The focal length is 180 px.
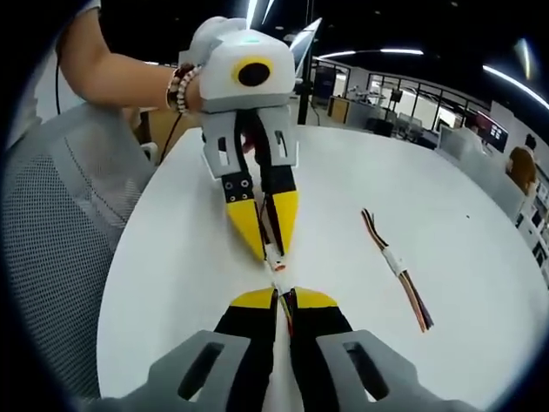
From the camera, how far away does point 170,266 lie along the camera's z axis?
13.5 cm

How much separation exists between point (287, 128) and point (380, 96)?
5.666 m

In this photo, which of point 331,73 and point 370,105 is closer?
point 370,105

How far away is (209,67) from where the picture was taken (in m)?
0.088

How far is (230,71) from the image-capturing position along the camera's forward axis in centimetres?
9.2

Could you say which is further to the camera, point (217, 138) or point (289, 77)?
point (217, 138)

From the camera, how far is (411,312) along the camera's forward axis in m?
0.106

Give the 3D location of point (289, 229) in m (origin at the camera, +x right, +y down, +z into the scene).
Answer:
(0.012, 0.018, 0.144)

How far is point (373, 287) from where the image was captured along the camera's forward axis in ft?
0.427

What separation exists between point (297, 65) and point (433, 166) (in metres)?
0.564

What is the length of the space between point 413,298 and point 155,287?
22.3 centimetres

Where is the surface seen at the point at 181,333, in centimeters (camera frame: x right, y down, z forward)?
(-6.6, 8.8, 9.3)

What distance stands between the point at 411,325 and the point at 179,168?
361mm

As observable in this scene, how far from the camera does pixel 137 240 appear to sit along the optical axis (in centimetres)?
15.0

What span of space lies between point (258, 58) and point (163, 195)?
20.1cm

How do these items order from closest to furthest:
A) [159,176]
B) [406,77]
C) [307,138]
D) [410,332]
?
[410,332] → [159,176] → [307,138] → [406,77]

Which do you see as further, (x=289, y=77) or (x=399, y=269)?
(x=399, y=269)

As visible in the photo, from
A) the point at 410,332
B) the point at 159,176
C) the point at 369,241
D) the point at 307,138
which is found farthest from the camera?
the point at 307,138

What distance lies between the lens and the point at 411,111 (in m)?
3.606

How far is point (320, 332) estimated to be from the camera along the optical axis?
60 mm

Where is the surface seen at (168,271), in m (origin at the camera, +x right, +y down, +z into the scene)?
(-0.091, 0.055, 0.131)

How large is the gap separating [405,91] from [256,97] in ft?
20.114

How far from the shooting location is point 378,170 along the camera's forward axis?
32.9cm
